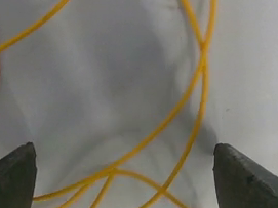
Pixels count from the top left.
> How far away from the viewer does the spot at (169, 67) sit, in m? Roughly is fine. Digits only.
0.14
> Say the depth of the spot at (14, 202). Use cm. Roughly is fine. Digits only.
12
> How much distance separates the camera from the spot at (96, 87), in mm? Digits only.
144
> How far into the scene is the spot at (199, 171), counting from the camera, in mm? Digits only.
158
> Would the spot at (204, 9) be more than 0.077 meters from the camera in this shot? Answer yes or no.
Yes.
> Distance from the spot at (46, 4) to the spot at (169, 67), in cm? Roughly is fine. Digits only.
5
